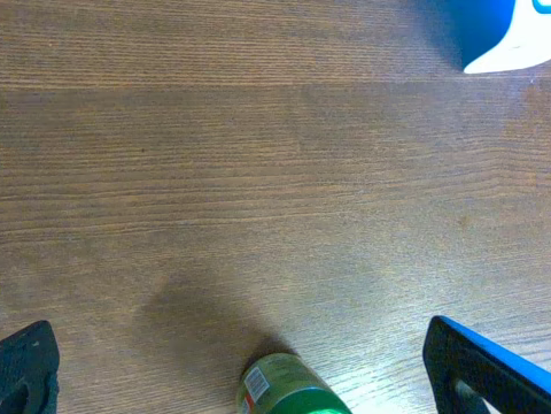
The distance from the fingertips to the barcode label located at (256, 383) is 192 millimeters.
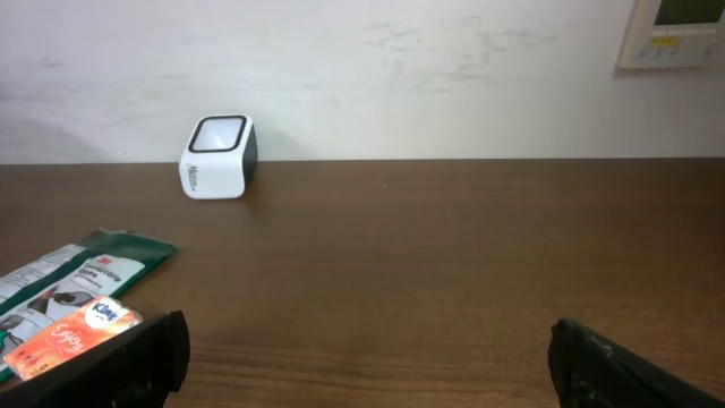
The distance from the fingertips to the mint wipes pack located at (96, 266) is 395 millimeters.
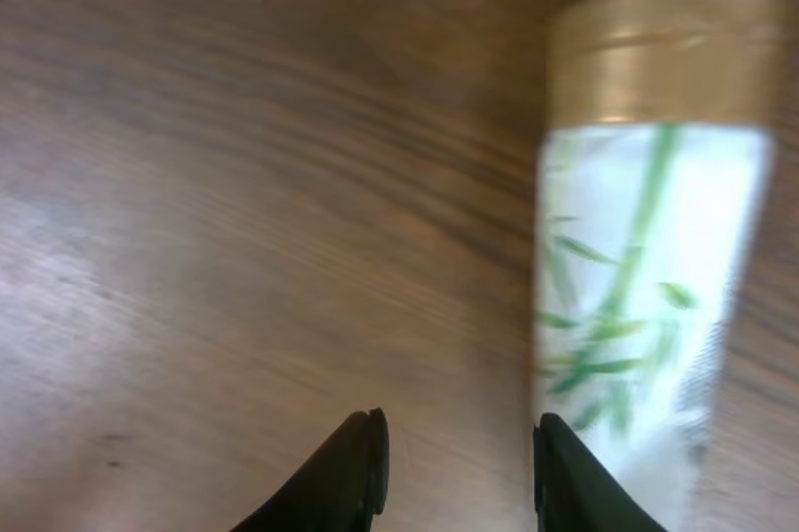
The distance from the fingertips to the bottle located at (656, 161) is 71 millimeters.
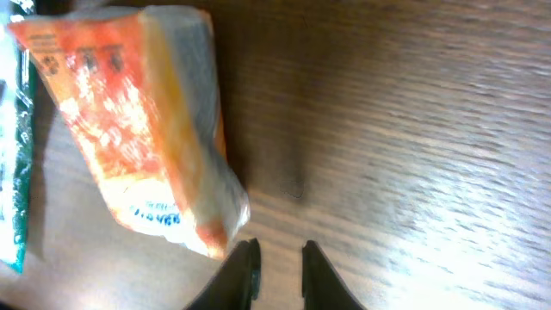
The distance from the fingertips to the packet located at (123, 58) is 73 millimeters.
